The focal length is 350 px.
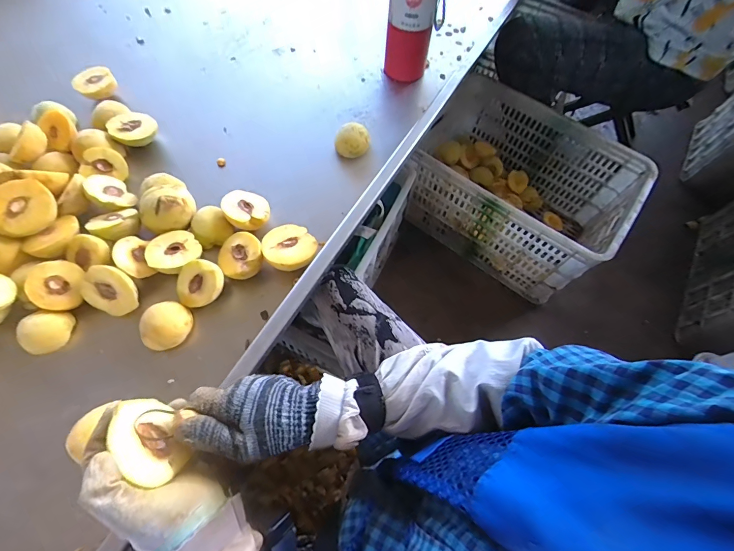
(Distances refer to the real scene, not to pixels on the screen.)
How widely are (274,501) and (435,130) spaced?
0.990 meters

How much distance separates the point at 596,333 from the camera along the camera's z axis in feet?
3.424

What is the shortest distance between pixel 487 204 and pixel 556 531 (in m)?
0.718

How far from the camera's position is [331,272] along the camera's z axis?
1.751 feet

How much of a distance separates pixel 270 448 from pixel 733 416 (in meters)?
0.306

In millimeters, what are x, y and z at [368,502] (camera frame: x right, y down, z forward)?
(2, 273, 425)

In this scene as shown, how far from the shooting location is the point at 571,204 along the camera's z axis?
108.8 cm

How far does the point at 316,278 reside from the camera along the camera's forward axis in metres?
0.491

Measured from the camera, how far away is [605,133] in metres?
1.339

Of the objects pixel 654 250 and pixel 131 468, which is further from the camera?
pixel 654 250

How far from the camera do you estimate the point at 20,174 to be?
510mm

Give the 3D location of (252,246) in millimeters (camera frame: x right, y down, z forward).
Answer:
(-163, -41, 506)

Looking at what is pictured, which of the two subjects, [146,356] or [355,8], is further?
[355,8]

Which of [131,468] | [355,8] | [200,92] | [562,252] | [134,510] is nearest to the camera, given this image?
[134,510]

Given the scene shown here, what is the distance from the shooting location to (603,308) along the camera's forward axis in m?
1.059

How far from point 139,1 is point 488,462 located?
1131 mm

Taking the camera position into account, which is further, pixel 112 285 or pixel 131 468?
pixel 112 285

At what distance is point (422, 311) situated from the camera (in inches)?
40.83

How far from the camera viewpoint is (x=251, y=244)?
50.8cm

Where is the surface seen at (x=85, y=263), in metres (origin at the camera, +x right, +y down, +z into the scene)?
(-0.401, -0.017, 0.504)

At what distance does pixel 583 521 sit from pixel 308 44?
917mm

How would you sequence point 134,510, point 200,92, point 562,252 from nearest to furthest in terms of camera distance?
point 134,510 → point 200,92 → point 562,252

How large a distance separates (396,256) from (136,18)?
0.827 meters
